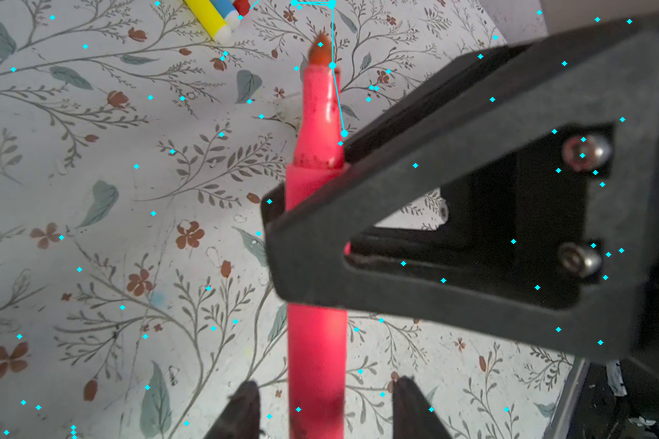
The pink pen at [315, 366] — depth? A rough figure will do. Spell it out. Three inches
